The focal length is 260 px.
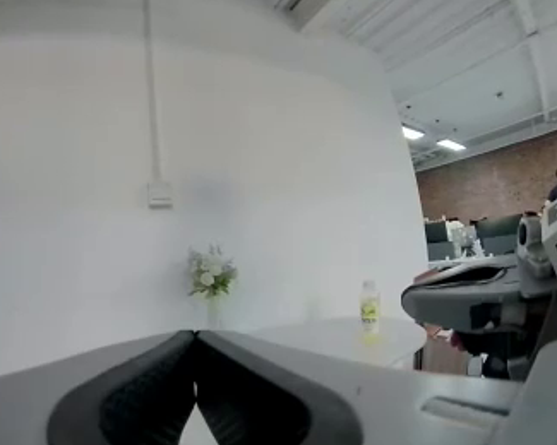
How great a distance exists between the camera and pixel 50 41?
612 millimetres

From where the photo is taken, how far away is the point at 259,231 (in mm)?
1070

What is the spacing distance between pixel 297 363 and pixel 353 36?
8.080 feet

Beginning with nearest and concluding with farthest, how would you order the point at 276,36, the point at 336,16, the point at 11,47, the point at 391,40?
the point at 11,47 < the point at 276,36 < the point at 336,16 < the point at 391,40

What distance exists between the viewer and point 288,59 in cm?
136.6

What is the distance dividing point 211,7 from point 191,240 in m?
1.251

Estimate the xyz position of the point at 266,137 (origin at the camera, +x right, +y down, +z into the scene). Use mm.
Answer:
(-44, -387, 1162)

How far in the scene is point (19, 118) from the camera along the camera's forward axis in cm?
54.5

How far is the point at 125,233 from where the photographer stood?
2.470 ft

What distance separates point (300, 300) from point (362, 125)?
1.164 m

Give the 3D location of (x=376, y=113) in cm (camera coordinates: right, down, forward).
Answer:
(71.9, -74.7, 179.9)

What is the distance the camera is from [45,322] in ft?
1.832

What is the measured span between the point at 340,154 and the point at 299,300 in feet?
2.669

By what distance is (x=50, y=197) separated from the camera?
607mm

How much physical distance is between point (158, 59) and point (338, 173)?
3.462 feet

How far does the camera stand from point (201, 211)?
3.050 ft

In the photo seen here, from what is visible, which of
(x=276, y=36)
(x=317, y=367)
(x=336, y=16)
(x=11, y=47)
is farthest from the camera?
(x=336, y=16)

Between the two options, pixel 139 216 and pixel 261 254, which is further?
pixel 261 254

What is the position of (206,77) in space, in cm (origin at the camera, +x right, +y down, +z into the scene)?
(-28.8, -64.9, 102.0)

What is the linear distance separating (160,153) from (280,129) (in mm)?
605

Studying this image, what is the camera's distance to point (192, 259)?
76.3 cm

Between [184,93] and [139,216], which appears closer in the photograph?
[139,216]
